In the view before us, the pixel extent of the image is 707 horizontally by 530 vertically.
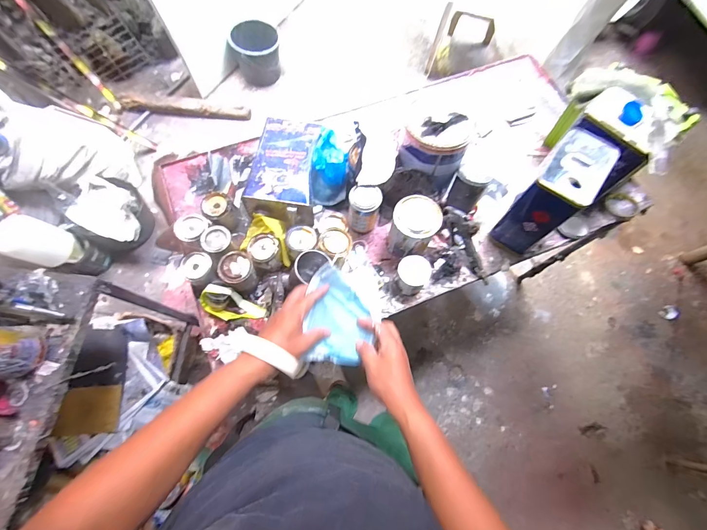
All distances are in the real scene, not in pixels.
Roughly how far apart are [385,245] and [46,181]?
1381mm

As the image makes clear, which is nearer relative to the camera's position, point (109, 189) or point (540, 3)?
point (540, 3)

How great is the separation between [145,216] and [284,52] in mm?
1316

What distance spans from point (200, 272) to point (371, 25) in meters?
2.259

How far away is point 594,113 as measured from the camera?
2.288 feet

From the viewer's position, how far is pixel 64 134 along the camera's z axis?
4.373 feet

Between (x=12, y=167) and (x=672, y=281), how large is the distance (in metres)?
2.811

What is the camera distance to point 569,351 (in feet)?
4.744

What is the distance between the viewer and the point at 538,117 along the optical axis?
0.989m

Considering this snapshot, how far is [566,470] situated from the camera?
4.329 ft

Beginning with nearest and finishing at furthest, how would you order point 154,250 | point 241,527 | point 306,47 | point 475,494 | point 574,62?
1. point 241,527
2. point 475,494
3. point 574,62
4. point 154,250
5. point 306,47

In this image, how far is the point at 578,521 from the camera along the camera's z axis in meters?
1.263

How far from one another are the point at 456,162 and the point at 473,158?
233mm

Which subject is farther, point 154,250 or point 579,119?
point 154,250

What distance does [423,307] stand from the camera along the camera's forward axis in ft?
4.821

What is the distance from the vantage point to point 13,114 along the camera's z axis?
1.138 meters

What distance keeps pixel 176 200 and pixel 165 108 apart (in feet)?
4.196

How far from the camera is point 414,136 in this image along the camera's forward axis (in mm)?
696

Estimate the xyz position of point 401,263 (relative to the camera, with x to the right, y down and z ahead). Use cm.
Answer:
(11.1, -0.3, 74.5)

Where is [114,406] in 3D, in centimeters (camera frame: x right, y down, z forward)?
(-77.9, 46.2, 104.8)

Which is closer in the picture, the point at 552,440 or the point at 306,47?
the point at 552,440

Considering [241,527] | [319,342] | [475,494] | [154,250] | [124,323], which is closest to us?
[241,527]

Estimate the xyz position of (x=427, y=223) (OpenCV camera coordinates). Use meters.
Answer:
(0.165, -0.092, 0.720)
